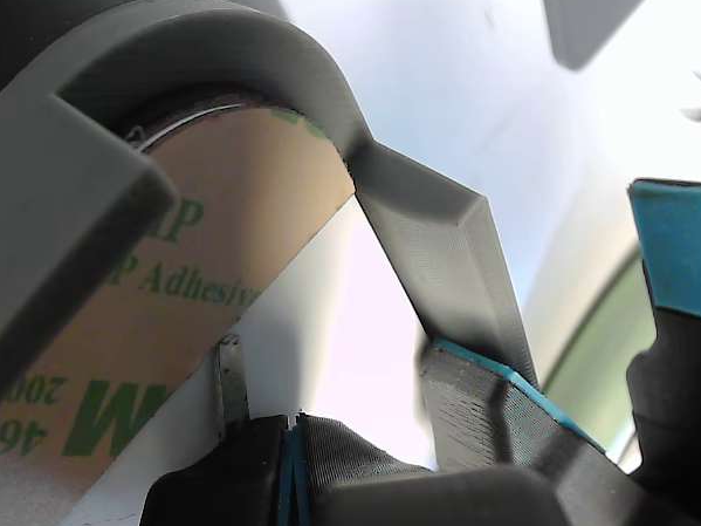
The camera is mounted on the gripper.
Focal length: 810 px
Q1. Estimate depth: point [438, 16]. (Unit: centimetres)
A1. 26.3 centimetres

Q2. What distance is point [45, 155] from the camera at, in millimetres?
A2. 72 millimetres

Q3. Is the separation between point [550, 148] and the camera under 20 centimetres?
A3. No

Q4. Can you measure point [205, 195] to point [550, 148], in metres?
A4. 0.296 metres

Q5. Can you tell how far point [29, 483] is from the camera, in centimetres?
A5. 9.0 centimetres

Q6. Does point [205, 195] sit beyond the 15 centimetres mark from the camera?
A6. No

